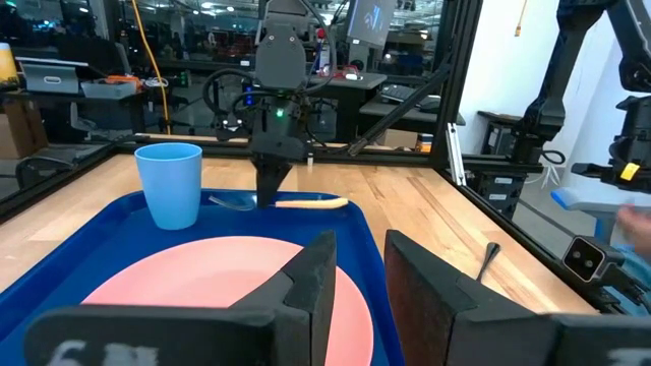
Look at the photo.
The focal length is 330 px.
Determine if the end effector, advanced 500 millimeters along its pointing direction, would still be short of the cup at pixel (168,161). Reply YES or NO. NO
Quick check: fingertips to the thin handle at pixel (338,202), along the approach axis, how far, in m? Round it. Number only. 0.36
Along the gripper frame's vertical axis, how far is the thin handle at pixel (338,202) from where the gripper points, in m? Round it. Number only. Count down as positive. 0.14
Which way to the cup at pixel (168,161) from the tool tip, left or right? left
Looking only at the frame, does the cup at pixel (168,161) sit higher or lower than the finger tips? higher
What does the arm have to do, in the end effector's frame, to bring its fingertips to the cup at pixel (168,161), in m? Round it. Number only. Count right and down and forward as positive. [-0.21, 0.05, 0.29]
